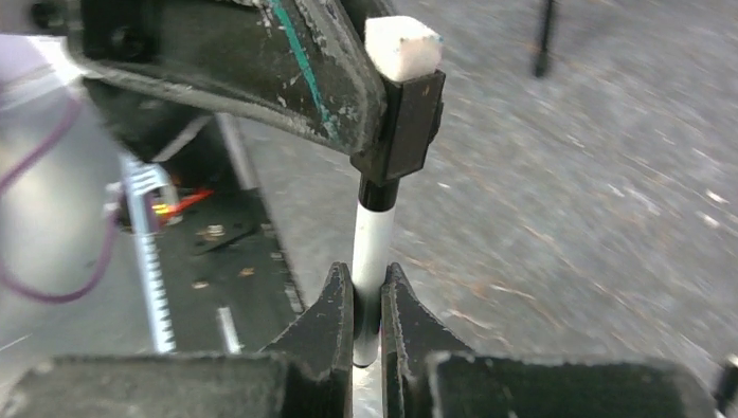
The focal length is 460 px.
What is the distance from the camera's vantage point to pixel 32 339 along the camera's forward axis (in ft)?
1.393

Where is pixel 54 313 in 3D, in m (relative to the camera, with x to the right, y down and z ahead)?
(-0.299, 0.100, 0.434)

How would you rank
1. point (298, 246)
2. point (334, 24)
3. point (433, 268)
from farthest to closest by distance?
1. point (298, 246)
2. point (433, 268)
3. point (334, 24)

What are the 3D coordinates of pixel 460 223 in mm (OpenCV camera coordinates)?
(81, 13, 406)

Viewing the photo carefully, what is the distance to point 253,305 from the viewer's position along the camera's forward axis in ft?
1.316

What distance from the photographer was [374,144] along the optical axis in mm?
88

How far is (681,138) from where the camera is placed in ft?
1.336

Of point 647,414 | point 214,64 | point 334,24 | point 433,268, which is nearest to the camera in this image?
point 647,414

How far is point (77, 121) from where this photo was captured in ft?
1.871

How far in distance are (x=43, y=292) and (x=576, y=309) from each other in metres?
0.490

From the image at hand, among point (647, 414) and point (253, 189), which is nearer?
point (647, 414)

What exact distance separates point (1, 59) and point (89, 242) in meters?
0.342

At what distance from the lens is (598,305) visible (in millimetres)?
348

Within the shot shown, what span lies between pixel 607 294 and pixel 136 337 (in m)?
0.399

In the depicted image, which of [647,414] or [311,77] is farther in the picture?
[311,77]

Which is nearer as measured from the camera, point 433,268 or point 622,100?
point 433,268

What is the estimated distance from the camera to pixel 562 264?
370 millimetres

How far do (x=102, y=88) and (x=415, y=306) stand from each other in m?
0.343

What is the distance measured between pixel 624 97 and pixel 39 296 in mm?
602

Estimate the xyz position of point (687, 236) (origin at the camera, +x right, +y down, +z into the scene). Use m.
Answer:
(0.257, 0.022, 0.362)

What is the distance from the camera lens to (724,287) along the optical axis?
1.107ft

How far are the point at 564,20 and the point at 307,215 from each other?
35.7cm

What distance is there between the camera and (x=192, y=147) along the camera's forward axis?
428mm
